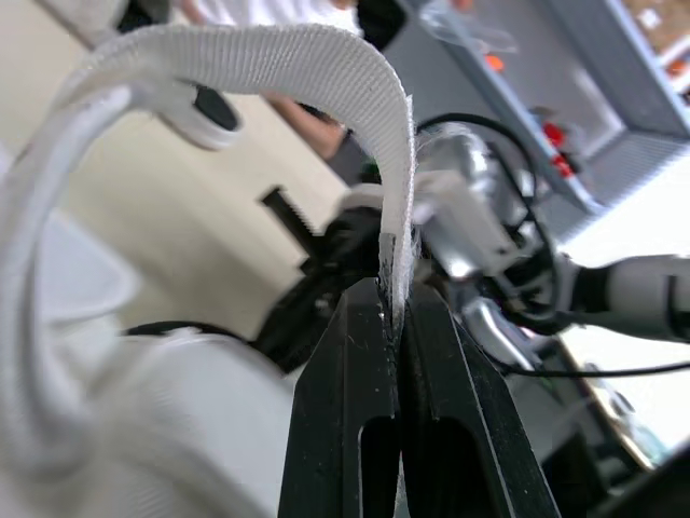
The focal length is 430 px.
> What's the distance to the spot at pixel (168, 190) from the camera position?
about 28.0 centimetres
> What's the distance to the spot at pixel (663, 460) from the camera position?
about 22.5 centimetres
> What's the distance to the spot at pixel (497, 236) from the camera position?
about 16.9 centimetres
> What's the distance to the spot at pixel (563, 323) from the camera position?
about 35.2 centimetres
